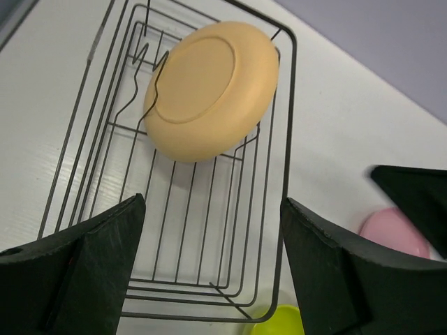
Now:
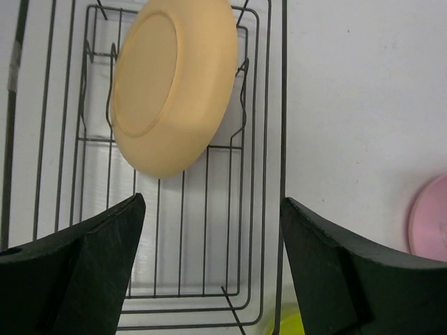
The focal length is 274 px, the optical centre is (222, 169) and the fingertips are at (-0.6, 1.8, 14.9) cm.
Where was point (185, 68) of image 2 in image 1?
[239, 78]
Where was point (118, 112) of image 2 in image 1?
[159, 104]
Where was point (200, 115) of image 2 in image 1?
[241, 117]
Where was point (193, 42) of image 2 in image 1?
[249, 62]
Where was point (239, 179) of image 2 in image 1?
[237, 187]
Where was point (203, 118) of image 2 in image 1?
[243, 119]
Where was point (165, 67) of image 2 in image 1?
[219, 75]
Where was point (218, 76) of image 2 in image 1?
[265, 89]
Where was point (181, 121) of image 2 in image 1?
[226, 118]
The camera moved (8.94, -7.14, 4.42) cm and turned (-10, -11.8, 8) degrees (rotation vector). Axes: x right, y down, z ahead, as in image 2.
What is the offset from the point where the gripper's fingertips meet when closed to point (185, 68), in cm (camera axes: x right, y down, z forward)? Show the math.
In image 1: (239, 78)
Lens distortion: small
Corrected for the turn = (239, 78) rotated by (10, 11.8, -8) degrees = (283, 11)
Disparity in x = 283 - 185 = 98 px
Pixels from centre = 283 - 222 = 61 px
Depth = (focal length · move right - pixels from centre · move ahead) / disparity = (274 · 8.94 - 61 · 4.42) / 98 = (2449.56 - 269.62) / 98 = 2179.94 / 98 = 22.2 cm
Right of the camera = (x - centre x) · depth / focal length = (185 - 222) · 22.2 / 274 = -3.0 cm
Down from the camera = (y - centre y) · depth / focal length = (68 - 169) · 22.2 / 274 = -8.2 cm
From the fingertips = (right, down, depth) - fingertips = (-3.0, -8.2, 22.2) - (-0.6, 1.8, 14.9) = (-2.4, -10.0, 7.3) cm
Would closing now pinch that exact spot? no
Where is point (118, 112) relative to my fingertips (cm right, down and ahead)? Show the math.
In image 1: (159, 104)
Lens distortion: small
Corrected for the turn = (159, 104) rotated by (10, 11.8, -8) degrees = (203, 60)
Disparity in x = 203 - 118 = 85 px
Pixels from centre = 203 - 222 = -19 px
Depth = (focal length · move right - pixels from centre · move ahead) / disparity = (274 · 8.94 - (-19) · 4.42) / 85 = (2449.56 - (-83.98)) / 85 = 2533.54 / 85 = 29.8 cm
Right of the camera = (x - centre x) · depth / focal length = (118 - 222) · 29.8 / 274 = -11.3 cm
Down from the camera = (y - centre y) · depth / focal length = (112 - 169) · 29.8 / 274 = -6.2 cm
From the fingertips = (right, down, depth) - fingertips = (-11.3, -6.2, 29.8) - (-0.6, 1.8, 14.9) = (-10.7, -8.0, 14.9) cm
Would closing now pinch that exact spot? no
